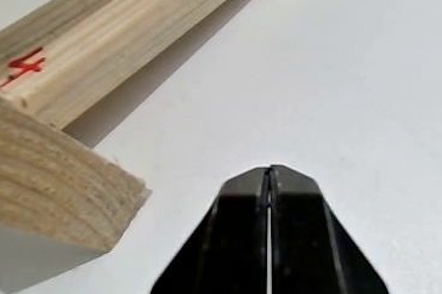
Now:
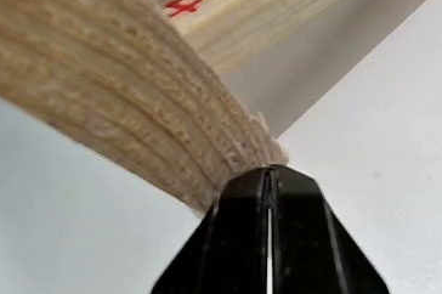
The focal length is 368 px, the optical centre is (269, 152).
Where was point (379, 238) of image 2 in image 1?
[109, 267]
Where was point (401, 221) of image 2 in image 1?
[132, 249]
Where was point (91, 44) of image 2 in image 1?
moved
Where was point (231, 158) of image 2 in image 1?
moved
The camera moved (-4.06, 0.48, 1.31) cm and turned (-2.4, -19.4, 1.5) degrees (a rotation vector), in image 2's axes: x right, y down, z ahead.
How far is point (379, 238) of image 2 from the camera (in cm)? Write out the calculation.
Same point in image 1: (109, 267)
Lens distortion: small
Without the rotation = (109, 267) rotated by (2.4, 19.4, -1.5) degrees = (246, 244)
Disparity in x = 246 − 379 = -133 px
Pixels from centre = 246 − 269 = -23 px
Depth = (focal length × move right − pixels from centre × move ahead) / disparity = (368 × (-4.06) − (-23) × 1.31) / (-133) = (-1494.08 − (-30.13)) / (-133) = -1463.95 / (-133) = 11.0 cm
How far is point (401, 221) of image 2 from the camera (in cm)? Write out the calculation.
Same point in image 1: (132, 249)
Lens distortion: small
Without the rotation = (132, 249) rotated by (2.4, 19.4, -1.5) degrees = (265, 229)
Disparity in x = 265 − 401 = -136 px
Pixels from centre = 265 − 269 = -4 px
Depth = (focal length × move right − pixels from centre × move ahead) / disparity = (368 × (-4.06) − (-4) × 1.31) / (-136) = (-1494.08 − (-5.24)) / (-136) = -1488.84 / (-136) = 10.9 cm
